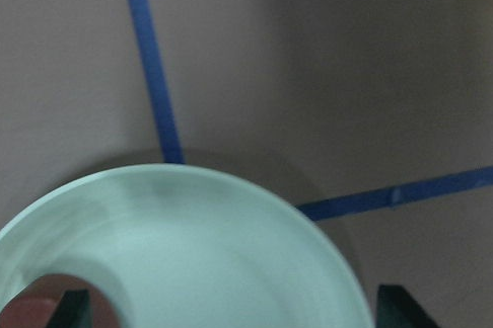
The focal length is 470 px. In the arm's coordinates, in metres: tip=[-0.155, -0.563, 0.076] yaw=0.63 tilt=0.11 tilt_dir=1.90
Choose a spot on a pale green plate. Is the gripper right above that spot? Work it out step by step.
Pale green plate: at (223, 281)
Spot straight below the gripper: (214, 246)
Error right in the image ≈ 0.004 m
Error up in the image ≈ -0.019 m
Image right, in the arm's axes = (cos(yaw), sin(yaw)) = (cos(0.63), sin(0.63)) = (0.808, 0.589)
Image up, in the arm's axes = (-sin(yaw), cos(yaw)) = (-0.589, 0.808)
Move = error right × image right + error up × image up = 0.004 × (0.808, 0.589) + (-0.019) × (-0.589, 0.808) = (0.014, -0.013) m
Goal = tip + move = (-0.155, -0.563) + (0.014, -0.013) = (-0.141, -0.576) m
Length of the move = √(0.014² + (-0.013)²) = 0.019 m
Lined up (within 0.02 m)? 0.019 < 0.02, so yes
